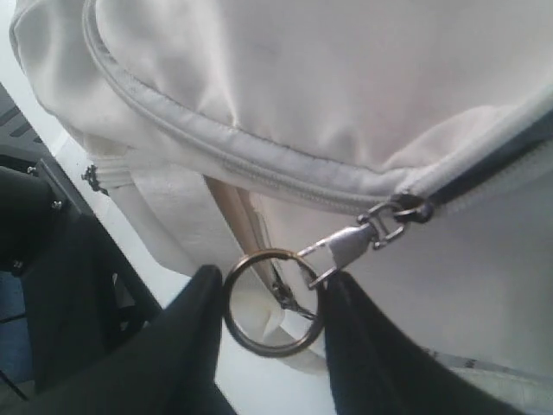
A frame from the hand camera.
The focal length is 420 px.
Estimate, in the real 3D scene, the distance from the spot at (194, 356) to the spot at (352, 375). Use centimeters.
Around 2.7 cm
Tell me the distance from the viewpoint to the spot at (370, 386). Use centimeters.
Around 7.0 cm
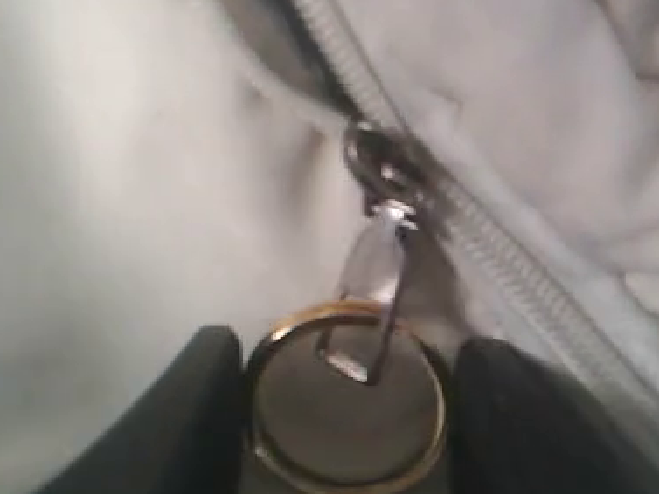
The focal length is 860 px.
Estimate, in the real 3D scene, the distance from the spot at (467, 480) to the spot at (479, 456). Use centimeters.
Around 0.5 cm
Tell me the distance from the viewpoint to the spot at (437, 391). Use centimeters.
Around 10.4 cm
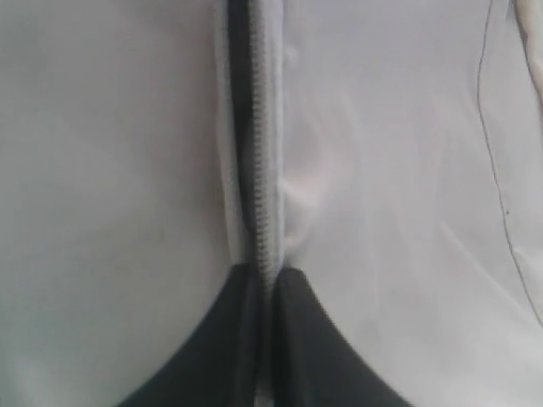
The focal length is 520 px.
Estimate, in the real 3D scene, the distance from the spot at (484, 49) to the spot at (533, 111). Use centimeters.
Around 5.8 cm
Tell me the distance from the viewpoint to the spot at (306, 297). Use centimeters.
Around 10.3 cm
